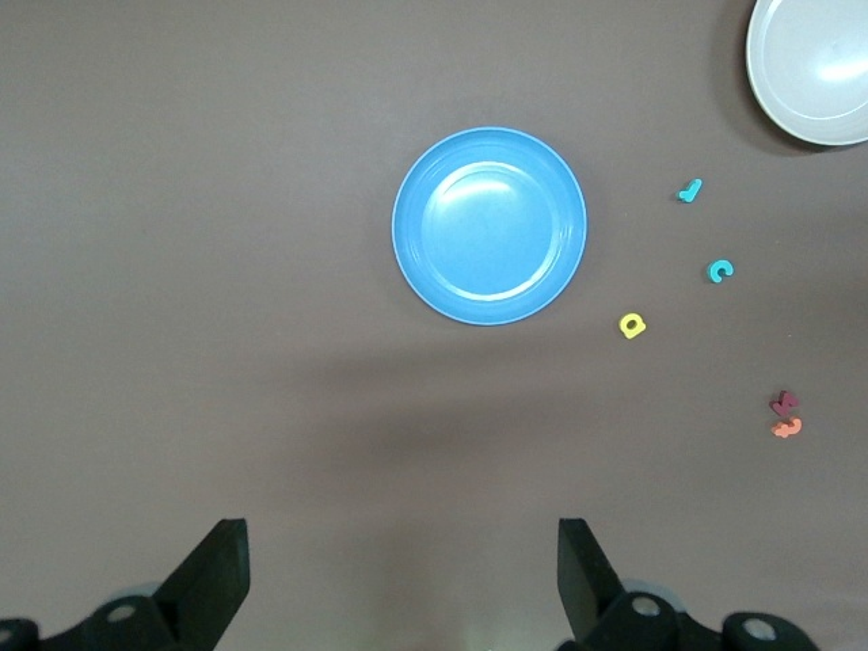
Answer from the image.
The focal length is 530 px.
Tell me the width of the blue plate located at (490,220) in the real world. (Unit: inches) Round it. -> 8 in
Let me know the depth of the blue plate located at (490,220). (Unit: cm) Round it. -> 55 cm
